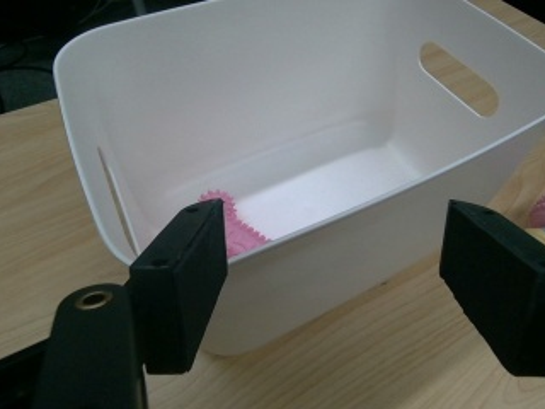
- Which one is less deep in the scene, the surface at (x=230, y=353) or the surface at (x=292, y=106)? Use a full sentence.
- Comparing the surface at (x=230, y=353) and the surface at (x=292, y=106), the smaller distance from the camera belongs to the surface at (x=230, y=353).
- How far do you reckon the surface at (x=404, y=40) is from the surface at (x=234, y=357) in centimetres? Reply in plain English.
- Straight-line distance, the surface at (x=404, y=40) to the surface at (x=234, y=357): 28.2 centimetres.
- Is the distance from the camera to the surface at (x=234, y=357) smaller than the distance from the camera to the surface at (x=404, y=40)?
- yes
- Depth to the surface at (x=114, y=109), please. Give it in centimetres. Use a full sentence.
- Seen from the camera, the surface at (x=114, y=109) lies at a depth of 25.6 centimetres.
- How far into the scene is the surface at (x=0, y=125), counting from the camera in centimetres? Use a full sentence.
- From the lens, the surface at (x=0, y=125) is about 39.8 centimetres away.
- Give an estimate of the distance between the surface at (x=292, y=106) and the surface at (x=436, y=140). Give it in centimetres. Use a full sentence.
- Between the surface at (x=292, y=106) and the surface at (x=436, y=140), the distance is 13.1 centimetres.
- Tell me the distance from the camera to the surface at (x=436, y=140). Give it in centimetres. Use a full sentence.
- As far as I can tell, the surface at (x=436, y=140) is 31.0 centimetres from the camera.
